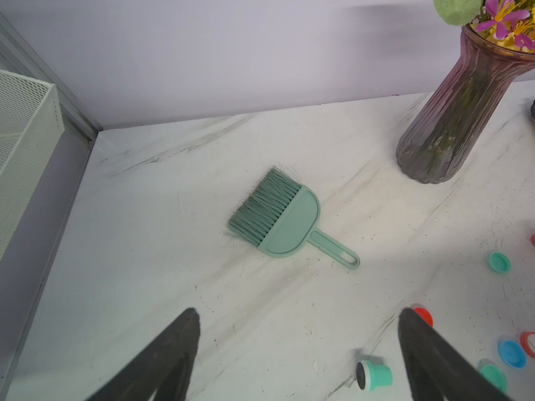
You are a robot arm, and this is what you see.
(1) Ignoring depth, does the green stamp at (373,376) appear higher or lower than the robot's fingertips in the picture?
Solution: lower
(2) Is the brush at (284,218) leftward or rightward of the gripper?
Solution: left
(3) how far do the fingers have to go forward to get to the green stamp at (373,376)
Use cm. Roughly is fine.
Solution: 8 centimetres
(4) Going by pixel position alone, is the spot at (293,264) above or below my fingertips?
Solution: above
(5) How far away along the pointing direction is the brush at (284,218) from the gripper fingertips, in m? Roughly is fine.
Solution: 0.24 metres
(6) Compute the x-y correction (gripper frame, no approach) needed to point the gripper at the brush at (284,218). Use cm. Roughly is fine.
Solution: 3 centimetres to the left, then 11 centimetres down
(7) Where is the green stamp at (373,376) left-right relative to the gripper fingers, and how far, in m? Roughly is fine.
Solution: 0.08 metres to the right
